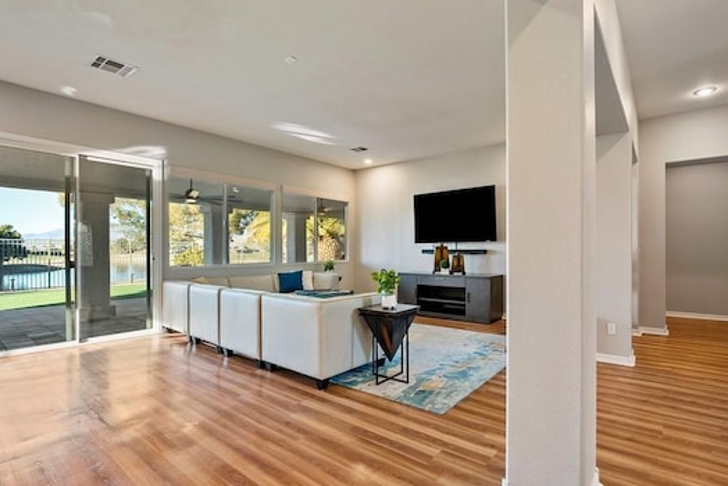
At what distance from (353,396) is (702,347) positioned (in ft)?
13.5

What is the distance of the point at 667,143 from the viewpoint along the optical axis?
4.68m

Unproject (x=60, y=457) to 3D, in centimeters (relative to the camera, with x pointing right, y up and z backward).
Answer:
(-168, -120, -218)

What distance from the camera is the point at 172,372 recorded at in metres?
3.61

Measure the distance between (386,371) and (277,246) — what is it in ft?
12.9

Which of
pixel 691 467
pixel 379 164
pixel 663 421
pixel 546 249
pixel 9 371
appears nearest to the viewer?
pixel 546 249

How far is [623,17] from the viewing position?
9.00 feet

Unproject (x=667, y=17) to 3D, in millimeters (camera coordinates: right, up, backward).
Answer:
(2360, 1751, -2730)

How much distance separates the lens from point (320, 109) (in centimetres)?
470

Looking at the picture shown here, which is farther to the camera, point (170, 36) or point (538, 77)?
point (170, 36)

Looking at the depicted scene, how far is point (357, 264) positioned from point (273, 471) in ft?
20.5

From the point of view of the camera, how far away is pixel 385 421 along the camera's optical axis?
2477mm

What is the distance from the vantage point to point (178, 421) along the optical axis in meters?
2.58

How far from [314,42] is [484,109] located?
2.39 meters

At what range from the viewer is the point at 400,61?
3515 mm

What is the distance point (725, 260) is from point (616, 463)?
18.8 ft

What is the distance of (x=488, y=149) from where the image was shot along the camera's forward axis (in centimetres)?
636

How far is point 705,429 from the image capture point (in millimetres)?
2178

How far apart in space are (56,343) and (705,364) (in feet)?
23.1

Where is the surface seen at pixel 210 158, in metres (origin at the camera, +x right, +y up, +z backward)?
(-2.32, 1.28, -5.89)

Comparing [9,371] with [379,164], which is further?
[379,164]

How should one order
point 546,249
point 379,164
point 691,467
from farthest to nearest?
1. point 379,164
2. point 691,467
3. point 546,249
